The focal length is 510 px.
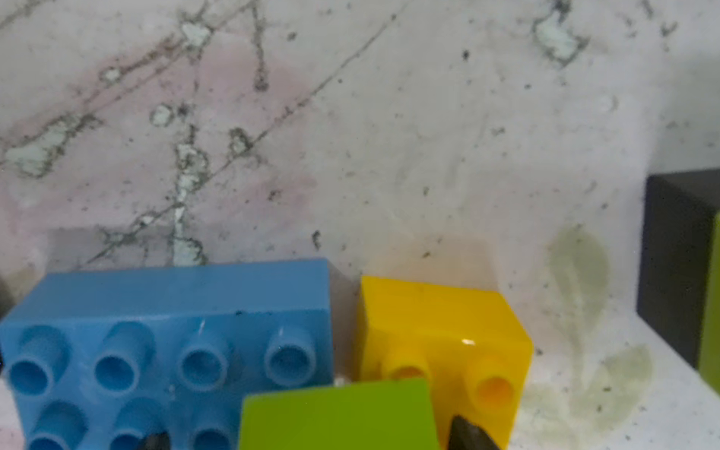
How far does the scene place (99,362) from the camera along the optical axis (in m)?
0.093

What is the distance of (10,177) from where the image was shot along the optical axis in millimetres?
101

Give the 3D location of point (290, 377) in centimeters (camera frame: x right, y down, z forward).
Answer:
(-1.3, 2.6, 9.9)

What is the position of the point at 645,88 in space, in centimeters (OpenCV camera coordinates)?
(5.7, -2.6, 10.7)

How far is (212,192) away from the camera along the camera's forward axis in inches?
4.19

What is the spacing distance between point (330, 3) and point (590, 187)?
0.065 m

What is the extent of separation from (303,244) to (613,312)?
0.072 metres

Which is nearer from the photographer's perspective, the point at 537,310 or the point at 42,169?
the point at 42,169

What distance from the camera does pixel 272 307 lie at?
3.81 inches

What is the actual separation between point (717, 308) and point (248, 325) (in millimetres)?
83

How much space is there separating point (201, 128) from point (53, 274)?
0.046 meters

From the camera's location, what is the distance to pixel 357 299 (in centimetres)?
11.7

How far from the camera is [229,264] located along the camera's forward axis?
0.110 meters

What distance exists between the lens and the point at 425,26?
98 millimetres

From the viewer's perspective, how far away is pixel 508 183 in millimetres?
112

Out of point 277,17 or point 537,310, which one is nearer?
point 277,17

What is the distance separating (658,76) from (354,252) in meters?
0.070

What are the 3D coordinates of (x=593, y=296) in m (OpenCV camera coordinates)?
(0.051, 0.014, 0.123)

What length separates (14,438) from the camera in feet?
0.407

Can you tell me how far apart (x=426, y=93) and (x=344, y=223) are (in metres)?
0.030
